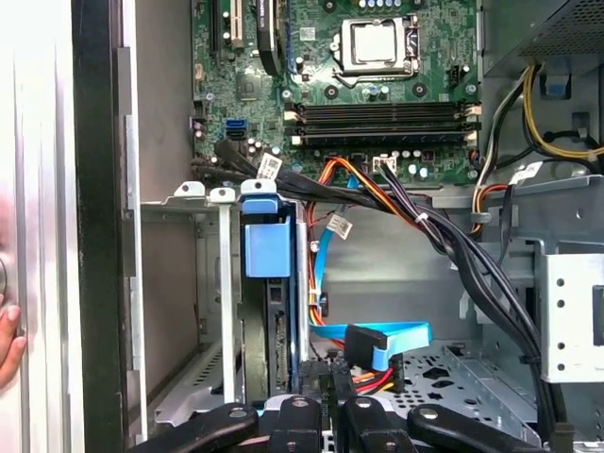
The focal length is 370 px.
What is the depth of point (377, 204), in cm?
27.1
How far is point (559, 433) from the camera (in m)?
0.17
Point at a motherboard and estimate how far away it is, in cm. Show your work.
Pixel: (368, 82)
Endpoints: (192, 92), (478, 92)
Span in the image = 478 − 192 = 286 px
Physical span ≈ 24.6 cm
Depth = focal length × physical span ÷ span in the image = 370 × 24.6 ÷ 286 = 31.8 cm
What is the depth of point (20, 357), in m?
0.35
